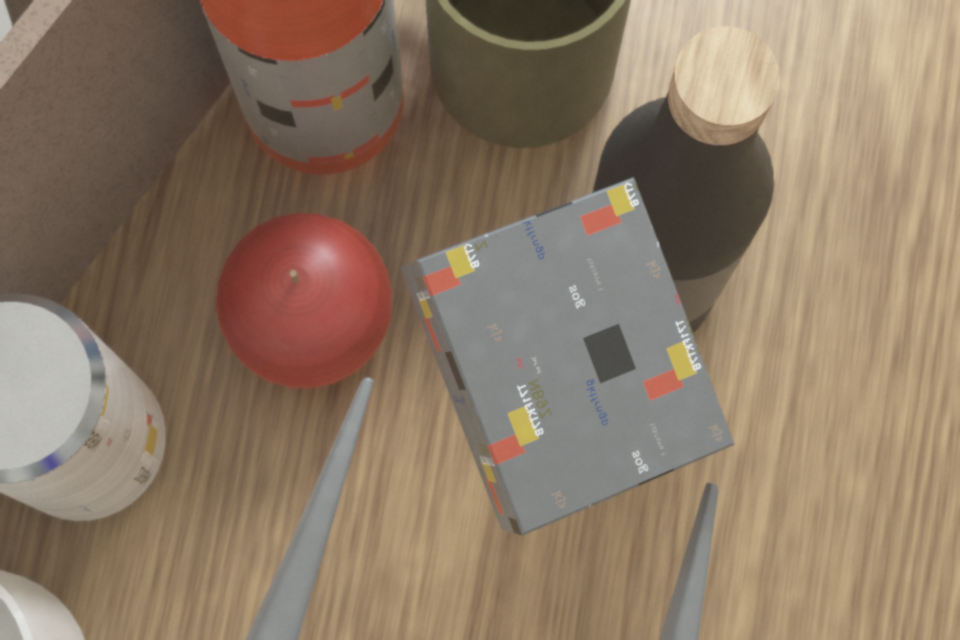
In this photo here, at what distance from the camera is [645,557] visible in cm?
66.7

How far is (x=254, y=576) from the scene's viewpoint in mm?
665

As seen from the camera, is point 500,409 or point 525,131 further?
point 525,131

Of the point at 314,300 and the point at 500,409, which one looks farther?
the point at 314,300

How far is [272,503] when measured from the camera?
672 millimetres

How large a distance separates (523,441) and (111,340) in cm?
28.4

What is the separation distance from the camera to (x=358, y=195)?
702 millimetres

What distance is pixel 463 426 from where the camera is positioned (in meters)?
0.48

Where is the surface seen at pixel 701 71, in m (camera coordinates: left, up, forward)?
(-0.063, 0.071, 0.469)

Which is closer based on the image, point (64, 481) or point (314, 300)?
point (64, 481)

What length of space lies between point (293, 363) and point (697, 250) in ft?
0.57

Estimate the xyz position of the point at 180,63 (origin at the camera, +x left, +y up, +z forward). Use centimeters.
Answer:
(11.8, 10.1, 65.2)

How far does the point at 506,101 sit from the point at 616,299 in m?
0.21

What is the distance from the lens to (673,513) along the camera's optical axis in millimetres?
671

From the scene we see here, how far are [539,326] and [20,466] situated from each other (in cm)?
19.9

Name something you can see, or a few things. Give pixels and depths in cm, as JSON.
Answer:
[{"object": "bottle", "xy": [702, 161], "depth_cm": 49.8}]

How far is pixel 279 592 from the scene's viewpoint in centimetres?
44.7

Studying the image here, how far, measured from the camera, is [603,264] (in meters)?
0.47
